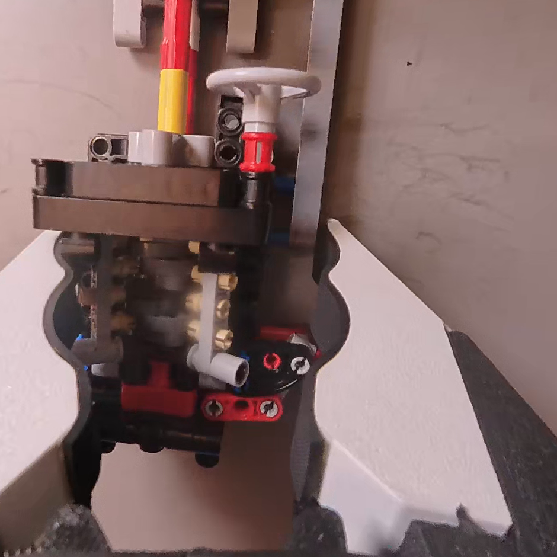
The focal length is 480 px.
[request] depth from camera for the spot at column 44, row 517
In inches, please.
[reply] 2.6 in
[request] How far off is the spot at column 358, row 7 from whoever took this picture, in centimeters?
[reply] 14.3 cm
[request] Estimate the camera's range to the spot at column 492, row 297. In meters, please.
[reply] 0.171 m
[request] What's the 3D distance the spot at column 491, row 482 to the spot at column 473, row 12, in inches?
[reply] 5.2 in
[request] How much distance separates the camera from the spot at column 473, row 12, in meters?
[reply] 0.147 m
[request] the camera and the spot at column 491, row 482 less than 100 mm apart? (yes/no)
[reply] yes
